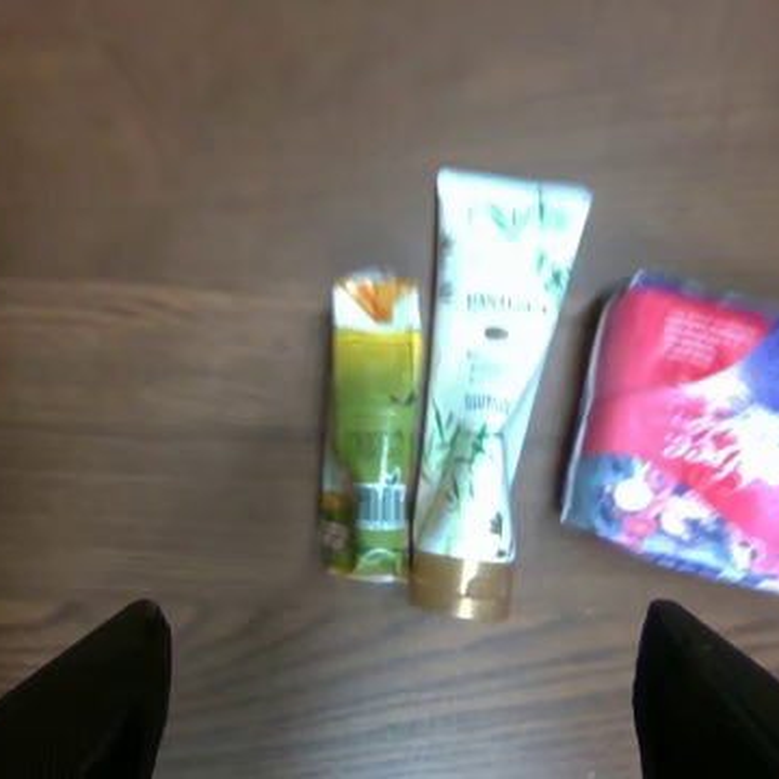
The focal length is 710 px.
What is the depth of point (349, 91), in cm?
36.6
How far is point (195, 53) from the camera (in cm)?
36.4
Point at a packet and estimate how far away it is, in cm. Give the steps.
Pixel: (730, 442)
Edges: (700, 573), (766, 308)
Size in pixels = √((766 - 700)² + (573 - 308)²) = 273 px
Real size ≈ 12.0 cm
Depth = focal length × real size / size in pixels = 710 × 12.0 / 273 = 31.2 cm
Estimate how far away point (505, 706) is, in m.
0.354
